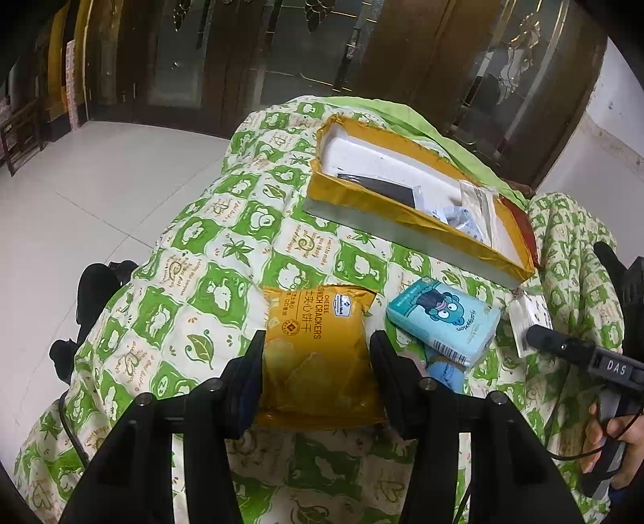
Distance of the small plush toy located at <443, 373> from the lens?

about 13.6 cm

Would the green quilt located at <226, 250> be farther from the viewpoint than the surface at <295, 349>? True or false?

true

Out of the yellow cracker bag located at <318, 355> and the surface at <220, 403>, which one is the farther away?

the yellow cracker bag located at <318, 355>

Please determine whether the surface at <347, 163> is closer to the camera than the surface at <414, 266>. True or false?

false

Tell me the distance between the camera and the surface at <345, 61>.

about 76.8 cm

